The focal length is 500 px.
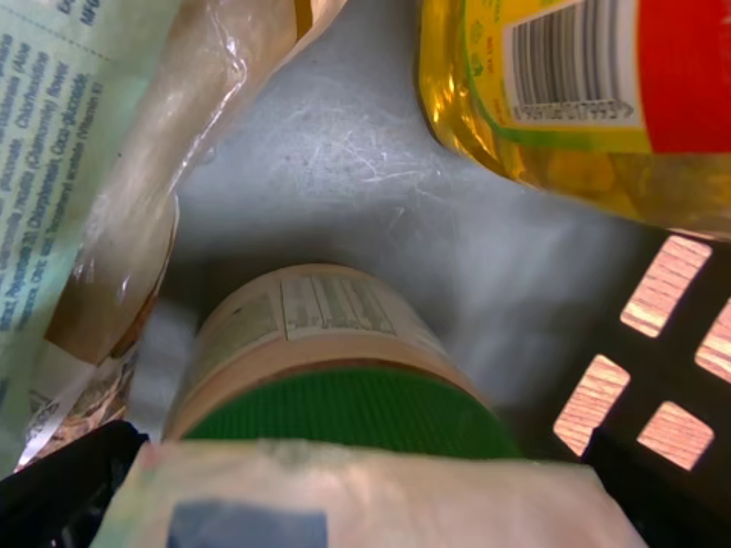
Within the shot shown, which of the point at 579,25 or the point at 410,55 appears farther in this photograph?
the point at 410,55

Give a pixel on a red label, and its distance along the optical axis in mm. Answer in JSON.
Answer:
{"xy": [658, 105], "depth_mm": 56}

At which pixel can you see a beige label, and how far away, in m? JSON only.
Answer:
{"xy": [322, 343], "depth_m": 0.086}

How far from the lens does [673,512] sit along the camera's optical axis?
0.07 metres

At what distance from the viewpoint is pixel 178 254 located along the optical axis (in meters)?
0.12

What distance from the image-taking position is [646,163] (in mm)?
64

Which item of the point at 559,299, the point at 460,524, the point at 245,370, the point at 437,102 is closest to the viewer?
the point at 460,524

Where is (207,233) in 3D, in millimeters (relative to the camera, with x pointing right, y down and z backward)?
(-40, -10, -123)

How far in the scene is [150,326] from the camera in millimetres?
128

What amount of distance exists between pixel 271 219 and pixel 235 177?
1.4cm

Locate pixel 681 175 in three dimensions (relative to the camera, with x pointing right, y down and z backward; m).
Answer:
(0.039, -0.012, -0.061)

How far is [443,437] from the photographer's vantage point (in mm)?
71

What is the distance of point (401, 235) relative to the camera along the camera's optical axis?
132mm

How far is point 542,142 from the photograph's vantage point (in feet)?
0.27

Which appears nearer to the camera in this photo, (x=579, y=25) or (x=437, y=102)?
(x=579, y=25)

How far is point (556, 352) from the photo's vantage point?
143 mm

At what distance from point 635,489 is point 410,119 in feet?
0.30

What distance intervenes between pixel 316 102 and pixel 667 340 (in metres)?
0.10

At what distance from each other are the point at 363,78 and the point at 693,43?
0.261ft
